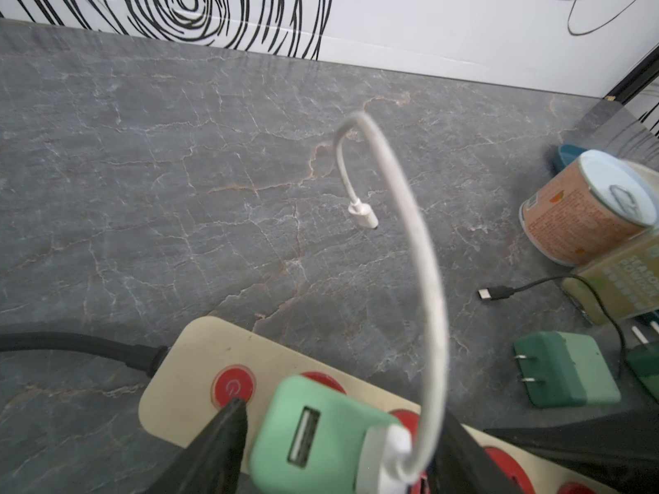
### Find the depth of the mint charger at pixel (x=309, y=410).
7.6 cm.

### In the actual world, the mint charger at pixel (x=309, y=410) is how far from the surface at (x=449, y=259)?
17.8 cm.

### Say whether the surface at (x=176, y=357) sits closer to the lens than the surface at (x=110, y=85) does.
Yes.

### The surface at (x=503, y=145) is how far from the camera?
32.6 cm.

